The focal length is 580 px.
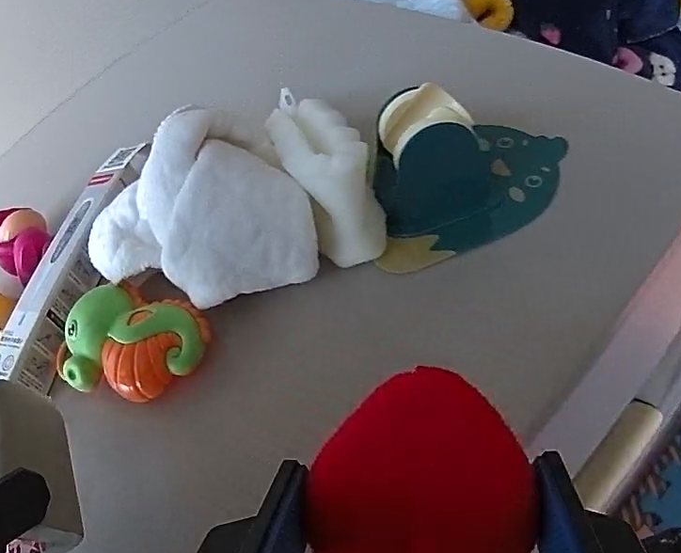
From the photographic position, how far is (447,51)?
333mm

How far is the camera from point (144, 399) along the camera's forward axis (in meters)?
0.23

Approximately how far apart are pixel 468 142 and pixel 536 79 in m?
0.10

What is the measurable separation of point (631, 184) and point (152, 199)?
201mm

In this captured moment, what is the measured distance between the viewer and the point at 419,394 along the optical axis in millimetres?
115

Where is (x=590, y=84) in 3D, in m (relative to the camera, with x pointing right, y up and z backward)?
(0.130, 0.106, -0.278)

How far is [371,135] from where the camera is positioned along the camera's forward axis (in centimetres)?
29.8

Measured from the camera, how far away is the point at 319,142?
22.4 cm

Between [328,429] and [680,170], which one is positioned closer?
[328,429]

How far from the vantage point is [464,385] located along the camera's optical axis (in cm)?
11.6

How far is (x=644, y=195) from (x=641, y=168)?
1.7 centimetres

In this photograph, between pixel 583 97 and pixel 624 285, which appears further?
pixel 583 97

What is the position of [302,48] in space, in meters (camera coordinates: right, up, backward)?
(-0.030, 0.162, -0.388)

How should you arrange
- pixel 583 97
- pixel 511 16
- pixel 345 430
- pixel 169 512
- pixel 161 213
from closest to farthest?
1. pixel 345 430
2. pixel 169 512
3. pixel 161 213
4. pixel 583 97
5. pixel 511 16

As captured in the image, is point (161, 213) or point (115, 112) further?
point (115, 112)

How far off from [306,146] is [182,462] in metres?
0.13

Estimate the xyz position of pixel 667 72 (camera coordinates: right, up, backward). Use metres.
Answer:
(0.302, 0.202, -0.462)

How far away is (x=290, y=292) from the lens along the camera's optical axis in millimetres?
247

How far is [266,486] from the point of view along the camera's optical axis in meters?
0.20

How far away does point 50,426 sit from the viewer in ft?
0.58

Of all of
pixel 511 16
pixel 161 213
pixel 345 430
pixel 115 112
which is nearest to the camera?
pixel 345 430

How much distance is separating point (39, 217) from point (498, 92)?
271 millimetres

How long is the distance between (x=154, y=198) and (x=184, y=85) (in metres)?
0.23
